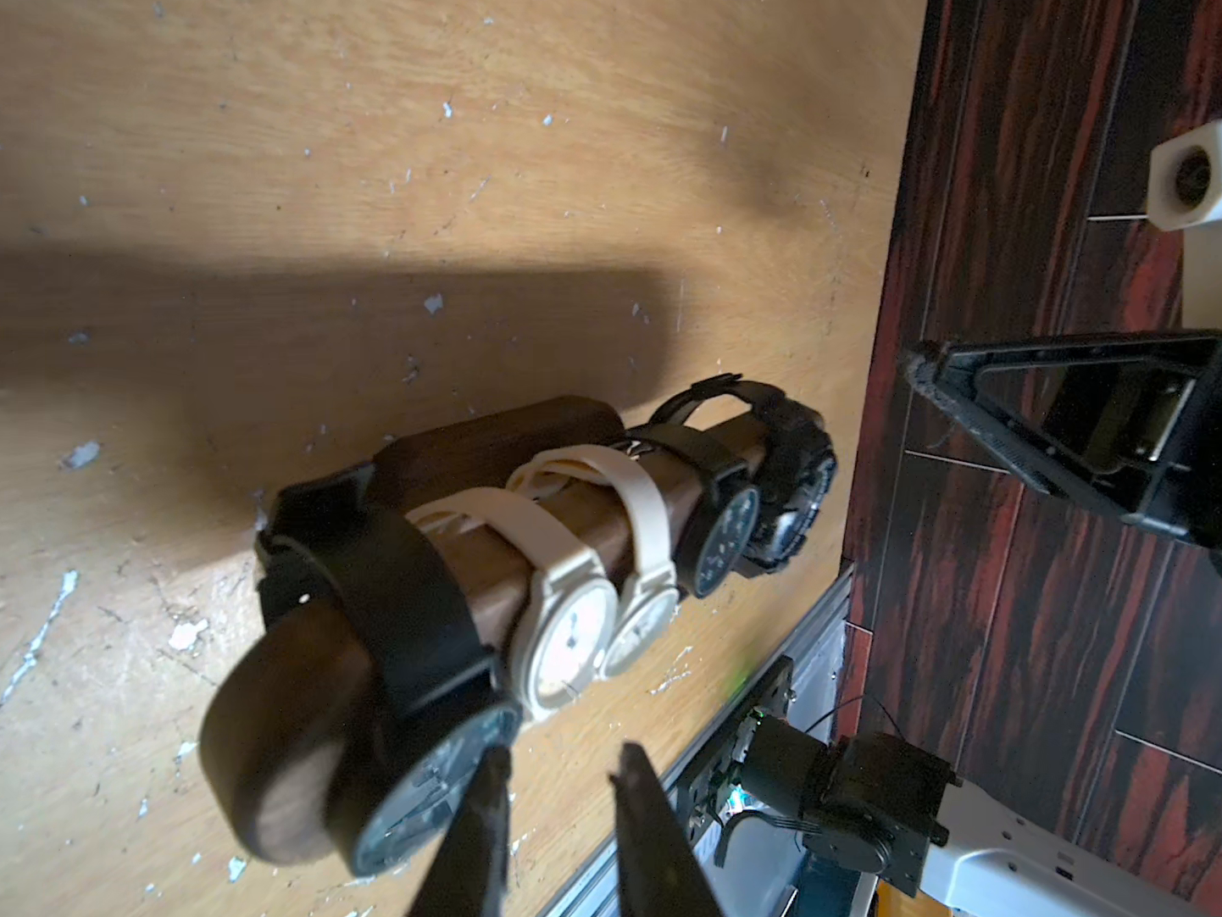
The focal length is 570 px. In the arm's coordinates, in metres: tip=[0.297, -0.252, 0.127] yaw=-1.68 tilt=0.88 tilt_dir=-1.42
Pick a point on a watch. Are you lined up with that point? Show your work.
Watch: at (422, 610)
Where the gripper would land if it went straight down: (483, 721)
Gap right in the image ≈ -0.003 m
Gap up in the image ≈ 0.019 m
Image right, in the arm's axes = (cos(yaw), sin(yaw)) = (cos(-1.68), sin(-1.68)) = (-0.109, -0.994)
Image up, in the arm's axes = (-sin(yaw), cos(yaw)) = (0.994, -0.109)
Move = gap right * image right + gap up * image up = -0.003 * (-0.109, -0.994) + 0.019 * (0.994, -0.109) = (0.019, 0.001) m
New position = tip + move = (0.297, -0.252) + (0.019, 0.001) = (0.316, -0.251) m
Distance to move = sqrt(0.019^2 + 0.001^2) = 0.019 m
Lined up (within 0.02 m)? 0.019 < 0.02, so yes
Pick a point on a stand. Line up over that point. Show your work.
Stand: at (284, 770)
Where the gripper would land if it went straight down: (483, 721)
Gap right in the image ≈ -0.031 m
Gap up in the image ≈ 0.004 m
Image right, in the arm's axes = (cos(yaw), sin(yaw)) = (cos(-1.68), sin(-1.68)) = (-0.109, -0.994)
Image up, in the arm's axes = (-sin(yaw), cos(yaw)) = (0.994, -0.109)
Move = gap right * image right + gap up * image up = -0.031 * (-0.109, -0.994) + 0.004 * (0.994, -0.109) = (0.007, 0.030) m
New position = tip + move = (0.297, -0.252) + (0.007, 0.030) = (0.304, -0.222) m
Distance to move = sqrt(0.007^2 + 0.030^2) = 0.031 m
Already lined up (within 0.02 m)? 0.031 >= 0.02, so no
